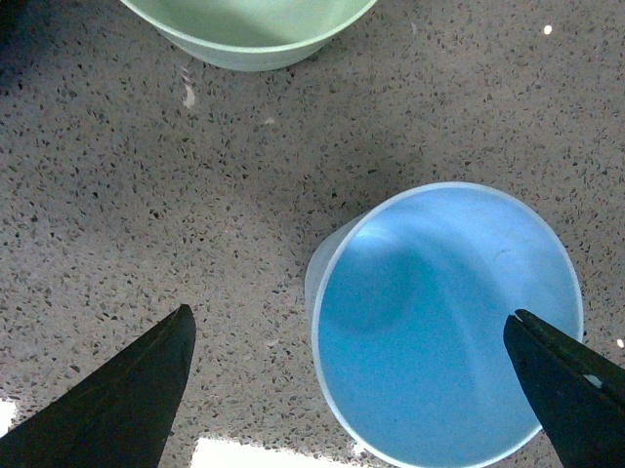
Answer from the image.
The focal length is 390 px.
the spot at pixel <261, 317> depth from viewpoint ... 0.18 meters
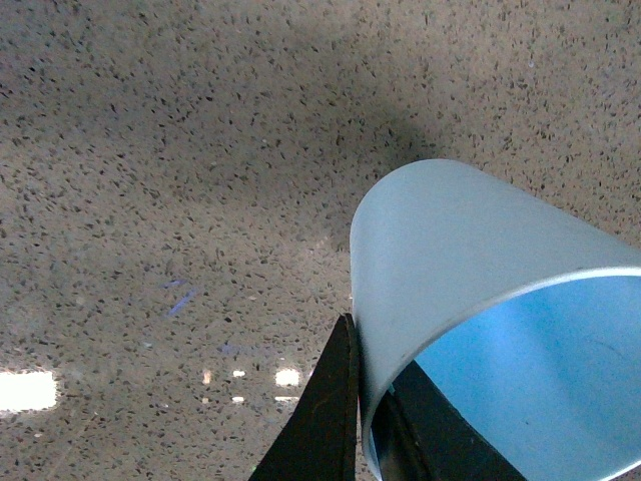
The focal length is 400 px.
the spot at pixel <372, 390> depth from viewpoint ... 0.08 meters
